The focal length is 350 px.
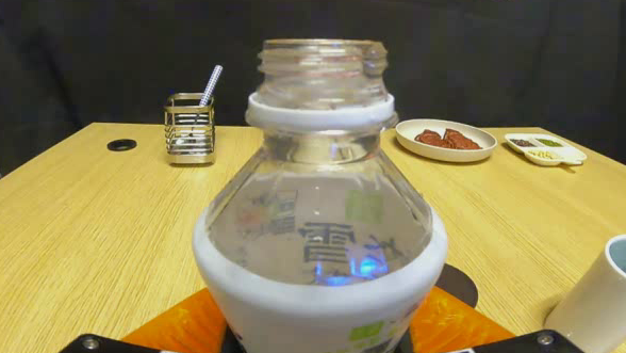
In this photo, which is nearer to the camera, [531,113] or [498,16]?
[498,16]

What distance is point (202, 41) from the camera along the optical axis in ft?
1.993

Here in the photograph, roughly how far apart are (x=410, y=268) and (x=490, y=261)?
0.275m

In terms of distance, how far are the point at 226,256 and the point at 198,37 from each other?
650 millimetres

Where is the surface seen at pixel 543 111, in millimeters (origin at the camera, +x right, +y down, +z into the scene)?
(657, -187, 823)

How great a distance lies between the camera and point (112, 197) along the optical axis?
0.376m

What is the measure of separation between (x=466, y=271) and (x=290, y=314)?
268 millimetres

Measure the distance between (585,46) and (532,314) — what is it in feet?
3.287

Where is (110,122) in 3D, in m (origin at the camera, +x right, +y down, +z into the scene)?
(-0.446, -0.120, 0.667)

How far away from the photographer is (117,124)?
63.6 centimetres

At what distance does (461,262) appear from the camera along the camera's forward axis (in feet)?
0.987

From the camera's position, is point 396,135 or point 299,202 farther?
point 396,135

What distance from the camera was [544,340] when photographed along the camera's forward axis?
7.3 cm

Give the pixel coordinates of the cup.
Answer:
(621,300)

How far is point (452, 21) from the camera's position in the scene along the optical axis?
65.6 cm

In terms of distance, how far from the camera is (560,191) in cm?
43.0

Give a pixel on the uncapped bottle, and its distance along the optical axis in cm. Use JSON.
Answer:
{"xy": [318, 251], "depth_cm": 7.5}

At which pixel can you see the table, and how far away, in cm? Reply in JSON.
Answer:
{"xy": [56, 241], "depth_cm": 27.8}

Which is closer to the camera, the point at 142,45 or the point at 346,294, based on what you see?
the point at 346,294

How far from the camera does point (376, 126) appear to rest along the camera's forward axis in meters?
0.078
